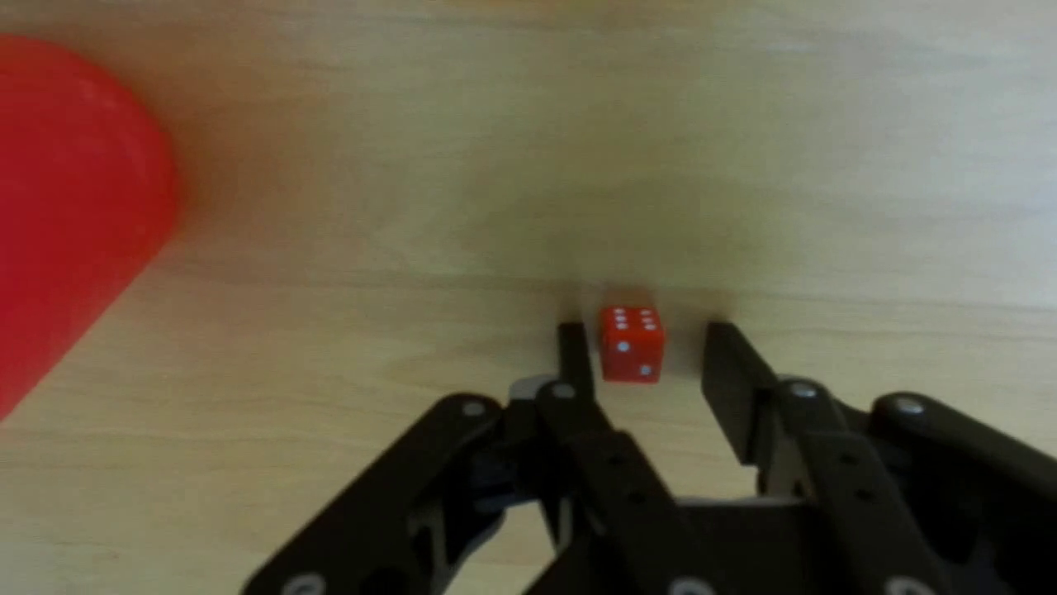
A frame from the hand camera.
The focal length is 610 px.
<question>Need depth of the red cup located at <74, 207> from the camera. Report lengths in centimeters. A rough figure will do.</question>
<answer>11cm</answer>
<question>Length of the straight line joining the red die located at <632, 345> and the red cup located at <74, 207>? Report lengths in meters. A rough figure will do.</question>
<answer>0.12m</answer>
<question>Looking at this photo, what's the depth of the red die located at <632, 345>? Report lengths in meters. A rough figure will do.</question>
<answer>0.16m</answer>
